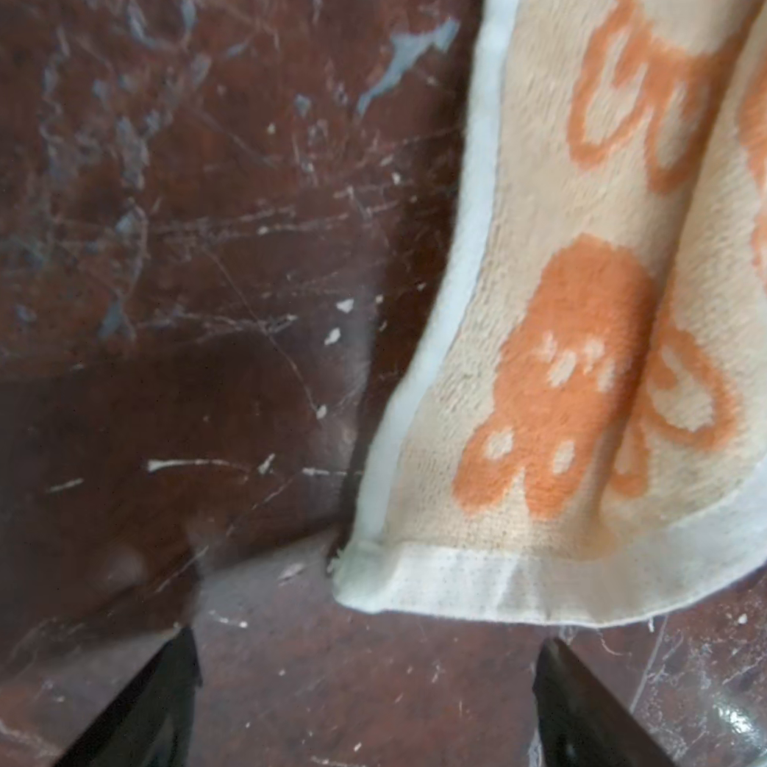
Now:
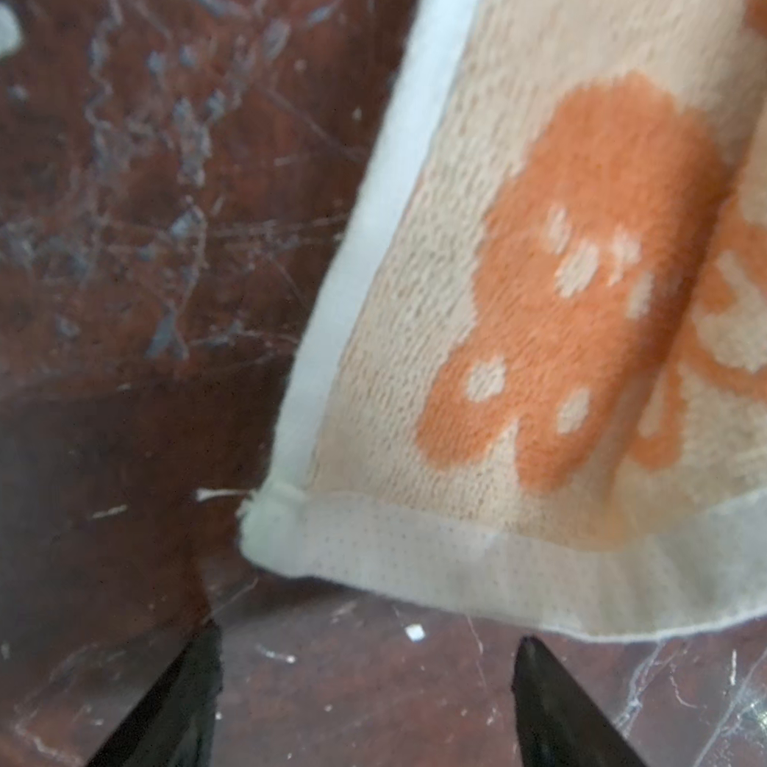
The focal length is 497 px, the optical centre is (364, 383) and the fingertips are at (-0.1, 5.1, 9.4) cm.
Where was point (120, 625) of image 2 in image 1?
[79, 597]
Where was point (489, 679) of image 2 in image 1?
[430, 636]
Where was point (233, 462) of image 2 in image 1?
[180, 434]
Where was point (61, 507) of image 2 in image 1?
[21, 483]
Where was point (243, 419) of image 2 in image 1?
[187, 394]
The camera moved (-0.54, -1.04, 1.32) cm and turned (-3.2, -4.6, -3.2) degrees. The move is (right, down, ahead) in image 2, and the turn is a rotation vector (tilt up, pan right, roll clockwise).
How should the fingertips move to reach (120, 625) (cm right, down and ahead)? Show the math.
Match in image 1: (79, 597)
Lens distortion: small
Without the rotation = (79, 597) rotated by (3.2, 4.6, 3.2) degrees = (125, 543)
Shift in y = 543 - 625 = -82 px
Pixels from centre = 543 - 383 = 160 px
Depth = (focal length * move down - pixels from centre * move ahead) / shift = (497 * (-1.04) - 160 * 1.32) / (-82) = (-516.88 - 211.2) / (-82) = -728.08 / (-82) = 8.9 cm
Right of the camera ~ -4.4 cm
Down from the camera ~ 4.0 cm
Offset = (right, down, depth) - fingertips = (-4.4, 4.0, 8.9) - (-0.1, 5.1, 9.4) = (-4.3, -1.1, -0.5) cm
Would the fingertips close on that exact spot? maybe
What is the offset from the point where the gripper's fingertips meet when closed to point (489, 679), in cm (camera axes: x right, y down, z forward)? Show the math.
Match in image 1: (430, 636)
Lens distortion: small
Without the rotation = (430, 636) rotated by (3.2, 4.6, 3.2) degrees = (455, 609)
Shift in y = 609 - 679 = -70 px
Pixels from centre = 609 - 383 = 226 px
Depth = (focal length * move down - pixels from centre * move ahead) / shift = (497 * (-1.04) - 226 * 1.32) / (-70) = (-516.88 - 298.32) / (-70) = -815.2 / (-70) = 11.6 cm
Right of the camera ~ 2.9 cm
Down from the camera ~ 6.5 cm
Offset = (right, down, depth) - fingertips = (2.9, 6.5, 11.6) - (-0.1, 5.1, 9.4) = (3.0, 1.4, 2.2) cm
Would the fingertips close on that exact spot? no
